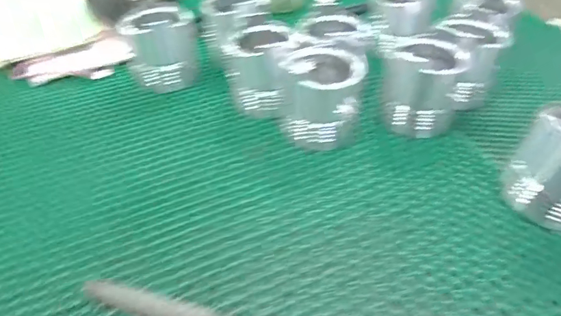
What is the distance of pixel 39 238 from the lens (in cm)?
37.8

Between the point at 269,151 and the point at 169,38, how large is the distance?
0.656 feet

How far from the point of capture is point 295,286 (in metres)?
0.34

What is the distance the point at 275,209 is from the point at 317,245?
58mm

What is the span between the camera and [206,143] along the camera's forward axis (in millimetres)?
471

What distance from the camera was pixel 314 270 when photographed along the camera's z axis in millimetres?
349

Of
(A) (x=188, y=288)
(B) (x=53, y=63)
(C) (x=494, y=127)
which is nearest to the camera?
(A) (x=188, y=288)

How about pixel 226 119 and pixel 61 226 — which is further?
pixel 226 119

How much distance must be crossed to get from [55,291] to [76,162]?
16.1 cm

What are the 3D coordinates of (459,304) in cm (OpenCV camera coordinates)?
(14.1, 11.5, 32.3)

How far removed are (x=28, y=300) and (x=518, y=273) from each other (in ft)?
1.31

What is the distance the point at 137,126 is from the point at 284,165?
19.3 centimetres

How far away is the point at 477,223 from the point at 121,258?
0.32m

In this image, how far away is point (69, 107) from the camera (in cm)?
52.6

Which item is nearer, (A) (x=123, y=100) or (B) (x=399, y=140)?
(B) (x=399, y=140)

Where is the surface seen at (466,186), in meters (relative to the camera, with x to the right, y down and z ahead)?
(0.186, 0.028, 0.412)

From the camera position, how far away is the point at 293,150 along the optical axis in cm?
45.9

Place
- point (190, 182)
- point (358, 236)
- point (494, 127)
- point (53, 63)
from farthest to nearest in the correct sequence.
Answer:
point (53, 63) > point (494, 127) > point (190, 182) > point (358, 236)

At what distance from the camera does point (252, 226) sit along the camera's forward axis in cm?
38.6

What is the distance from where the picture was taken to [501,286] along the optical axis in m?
0.33

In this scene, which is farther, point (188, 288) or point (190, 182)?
point (190, 182)

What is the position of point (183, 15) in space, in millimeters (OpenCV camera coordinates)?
(-124, -183, 527)

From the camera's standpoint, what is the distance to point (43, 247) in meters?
0.37
